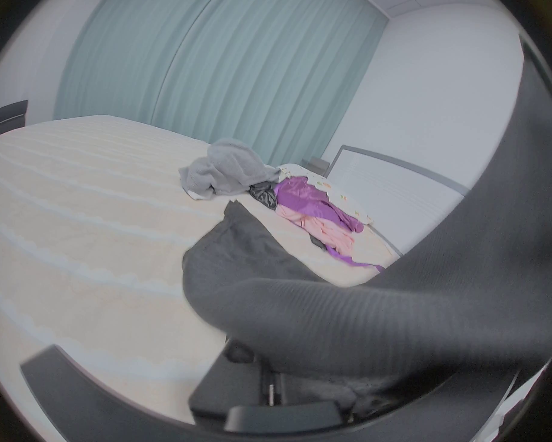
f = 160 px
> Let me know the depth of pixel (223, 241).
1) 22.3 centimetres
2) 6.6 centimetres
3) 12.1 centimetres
1) 22.3 centimetres
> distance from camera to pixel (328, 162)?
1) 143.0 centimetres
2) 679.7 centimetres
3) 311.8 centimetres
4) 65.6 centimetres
1) 143.0 centimetres
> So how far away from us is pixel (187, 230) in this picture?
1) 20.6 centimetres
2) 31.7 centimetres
1) 20.6 centimetres
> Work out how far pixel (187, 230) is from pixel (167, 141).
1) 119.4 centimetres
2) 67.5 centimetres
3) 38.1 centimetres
2) 67.5 centimetres
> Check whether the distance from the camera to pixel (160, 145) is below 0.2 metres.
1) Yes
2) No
2) No
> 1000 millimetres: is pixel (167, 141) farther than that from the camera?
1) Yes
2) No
2) No
